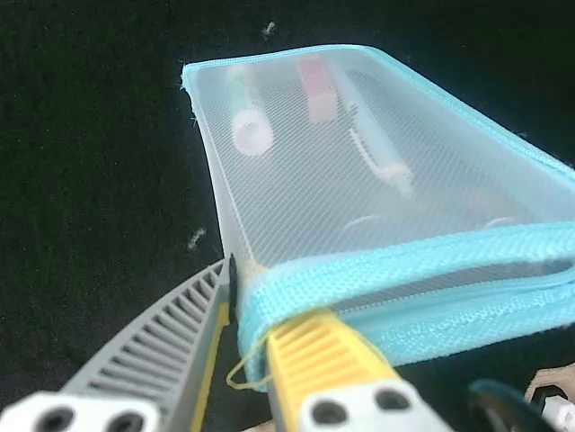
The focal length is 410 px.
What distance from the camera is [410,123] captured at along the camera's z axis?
0.227 metres

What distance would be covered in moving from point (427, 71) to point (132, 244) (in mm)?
235

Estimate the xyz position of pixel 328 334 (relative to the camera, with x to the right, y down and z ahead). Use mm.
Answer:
(12, 28, 94)

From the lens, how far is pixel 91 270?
27.3 cm

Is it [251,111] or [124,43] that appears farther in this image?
[124,43]

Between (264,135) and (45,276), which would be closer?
(264,135)

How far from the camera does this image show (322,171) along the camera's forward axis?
0.668ft

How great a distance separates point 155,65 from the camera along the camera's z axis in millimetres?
284

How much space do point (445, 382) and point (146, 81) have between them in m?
0.285

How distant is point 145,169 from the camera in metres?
0.278

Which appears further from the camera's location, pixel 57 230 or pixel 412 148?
pixel 57 230

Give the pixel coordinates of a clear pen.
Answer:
(382,157)

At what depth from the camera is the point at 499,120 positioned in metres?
0.285

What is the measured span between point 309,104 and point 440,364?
0.623 feet

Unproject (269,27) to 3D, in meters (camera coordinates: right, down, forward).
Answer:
(-0.006, -0.128, 0.287)

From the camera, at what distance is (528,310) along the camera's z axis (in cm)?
12.7

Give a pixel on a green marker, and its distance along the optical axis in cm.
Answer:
[248,126], 22.6 cm

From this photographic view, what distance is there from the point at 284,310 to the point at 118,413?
0.042 metres

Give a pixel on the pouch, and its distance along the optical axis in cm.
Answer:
(359,180), 20.0 cm

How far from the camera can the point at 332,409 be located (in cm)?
7.0

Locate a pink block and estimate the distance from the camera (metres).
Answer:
[315,90], 0.254 metres
